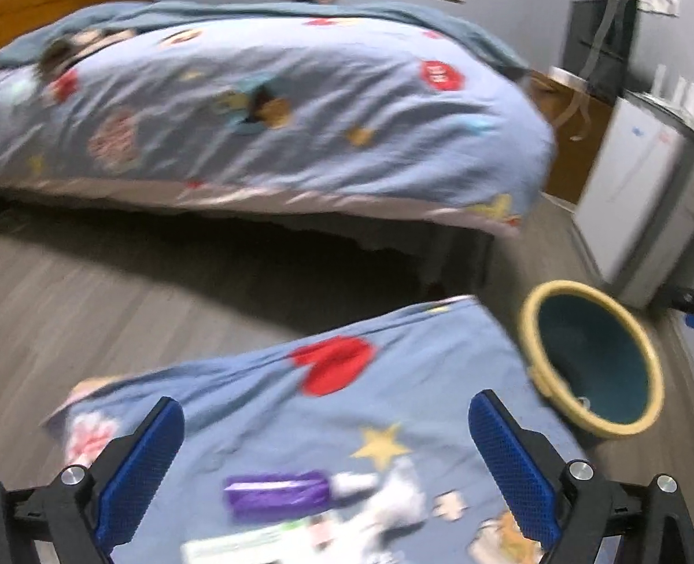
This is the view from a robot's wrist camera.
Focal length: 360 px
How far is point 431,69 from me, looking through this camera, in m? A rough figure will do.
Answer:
0.49 meters
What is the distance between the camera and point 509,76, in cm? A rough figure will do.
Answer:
61 centimeters
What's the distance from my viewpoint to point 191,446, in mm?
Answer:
281 millimeters
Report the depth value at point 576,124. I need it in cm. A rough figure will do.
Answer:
112 centimeters
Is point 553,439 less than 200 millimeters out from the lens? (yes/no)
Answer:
no
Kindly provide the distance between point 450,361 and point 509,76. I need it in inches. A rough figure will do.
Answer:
24 inches
